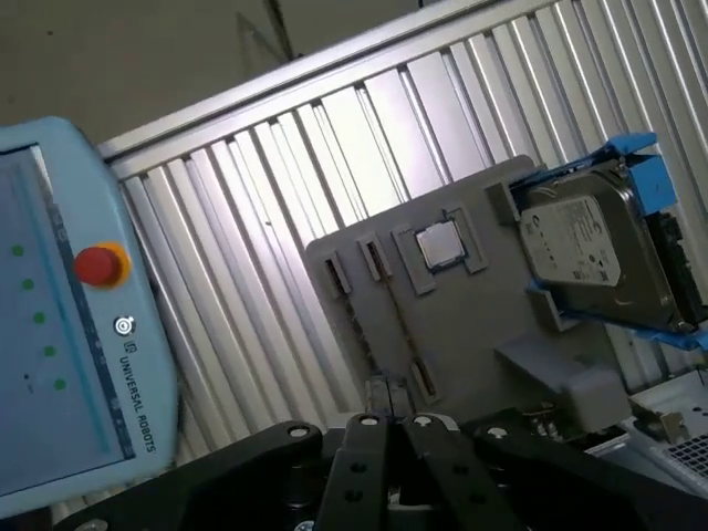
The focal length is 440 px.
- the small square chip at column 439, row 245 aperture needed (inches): 1.3
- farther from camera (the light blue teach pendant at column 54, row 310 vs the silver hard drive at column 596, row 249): light blue teach pendant
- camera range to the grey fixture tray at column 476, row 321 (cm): 37.3
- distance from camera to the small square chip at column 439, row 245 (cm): 35.8
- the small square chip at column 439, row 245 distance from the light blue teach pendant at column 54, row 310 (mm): 312
